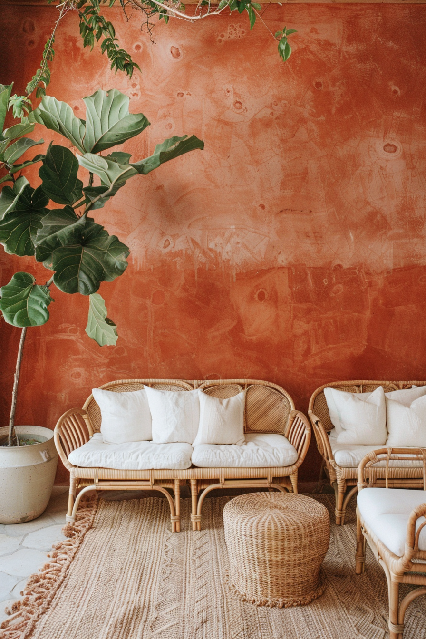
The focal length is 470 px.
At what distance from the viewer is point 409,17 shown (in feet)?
12.4

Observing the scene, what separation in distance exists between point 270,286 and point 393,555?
2206 mm

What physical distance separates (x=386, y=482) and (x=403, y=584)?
0.52 m

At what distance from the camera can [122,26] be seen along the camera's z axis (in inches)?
147

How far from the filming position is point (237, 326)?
3.80m

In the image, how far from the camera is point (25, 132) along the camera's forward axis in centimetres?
270

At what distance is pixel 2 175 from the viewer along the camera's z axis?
3783 millimetres

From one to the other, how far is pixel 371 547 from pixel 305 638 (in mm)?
526

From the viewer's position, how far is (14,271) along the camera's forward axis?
3760 millimetres

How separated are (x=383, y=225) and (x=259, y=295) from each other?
114cm

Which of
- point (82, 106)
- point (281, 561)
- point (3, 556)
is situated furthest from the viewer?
point (82, 106)

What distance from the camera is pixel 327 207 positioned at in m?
3.79

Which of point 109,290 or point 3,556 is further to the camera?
point 109,290

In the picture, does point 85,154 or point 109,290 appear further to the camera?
point 109,290

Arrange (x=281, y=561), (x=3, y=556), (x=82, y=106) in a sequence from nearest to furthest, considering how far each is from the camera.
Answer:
1. (x=281, y=561)
2. (x=3, y=556)
3. (x=82, y=106)

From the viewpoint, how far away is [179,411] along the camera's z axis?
3404 millimetres

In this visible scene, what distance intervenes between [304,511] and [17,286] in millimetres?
1987

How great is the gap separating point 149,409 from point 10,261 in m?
1.62

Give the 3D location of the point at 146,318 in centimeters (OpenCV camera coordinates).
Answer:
(-53, -1, 379)

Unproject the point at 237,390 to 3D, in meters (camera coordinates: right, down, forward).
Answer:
(0.19, 0.55, 3.69)

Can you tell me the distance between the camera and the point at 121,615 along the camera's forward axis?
2.19m

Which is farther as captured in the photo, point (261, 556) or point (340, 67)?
point (340, 67)

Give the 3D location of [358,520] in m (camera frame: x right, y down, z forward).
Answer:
(0.77, 1.06, 2.50)
